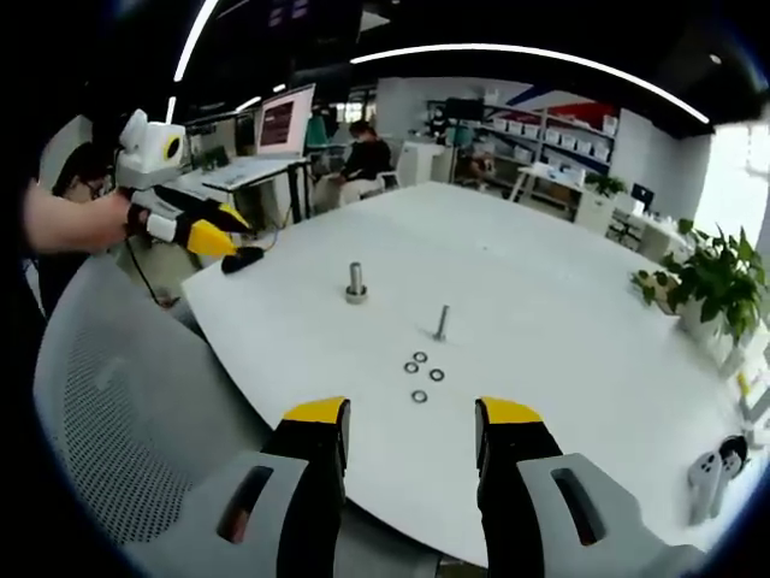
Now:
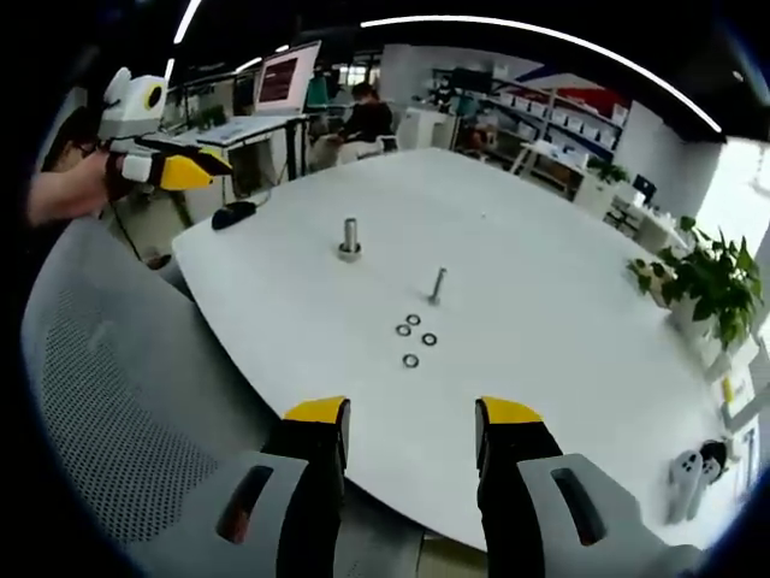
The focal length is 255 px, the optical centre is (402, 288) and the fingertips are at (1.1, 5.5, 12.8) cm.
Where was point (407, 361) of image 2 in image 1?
[416, 397]
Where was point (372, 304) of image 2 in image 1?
[380, 344]
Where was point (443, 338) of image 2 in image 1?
[450, 373]
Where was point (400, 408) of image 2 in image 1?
[409, 440]
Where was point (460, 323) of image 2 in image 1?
[467, 357]
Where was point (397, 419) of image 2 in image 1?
[406, 450]
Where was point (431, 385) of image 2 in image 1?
[438, 418]
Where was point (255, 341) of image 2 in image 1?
[268, 380]
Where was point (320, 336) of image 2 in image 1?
[331, 376]
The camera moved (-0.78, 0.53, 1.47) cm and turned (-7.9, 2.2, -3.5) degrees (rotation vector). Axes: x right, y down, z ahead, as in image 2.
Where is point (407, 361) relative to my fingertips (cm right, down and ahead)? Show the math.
Match in image 1: (416, 397)
Lens distortion: small
With the camera's turn undone = (416, 397) rotated by (7.9, -2.2, 3.5) degrees = (400, 358)
Parallax in x = 400 - 407 = -7 px, too small to triangulate
Estimated depth ≈ 28.3 cm
Right of the camera ≈ 0.6 cm
Down from the camera ≈ 8.4 cm
Offset = (right, down, depth) - fingertips = (0.6, 8.4, 28.3) - (1.1, 5.5, 12.8) = (-0.5, 2.9, 15.5) cm
If I closed now, would that point be between the fingertips? no
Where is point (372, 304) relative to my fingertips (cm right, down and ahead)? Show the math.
Match in image 1: (380, 344)
Lens distortion: small
With the camera's turn undone = (380, 344) rotated by (7.9, -2.2, 3.5) degrees = (368, 306)
Parallax in x = 368 - 372 = -4 px, too small to triangulate
Estimated depth ≈ 33.9 cm
Right of the camera = (x - centre x) × depth / focal length = (372 - 402) × 33.9 / 255 = -4.0 cm
Down from the camera = (y - centre y) × depth / focal length = (304 - 288) × 33.9 / 255 = 2.1 cm
Offset = (right, down, depth) - fingertips = (-4.0, 2.1, 33.9) - (1.1, 5.5, 12.8) = (-5.1, -3.4, 21.1) cm
If I closed now, would that point be between the fingertips? no
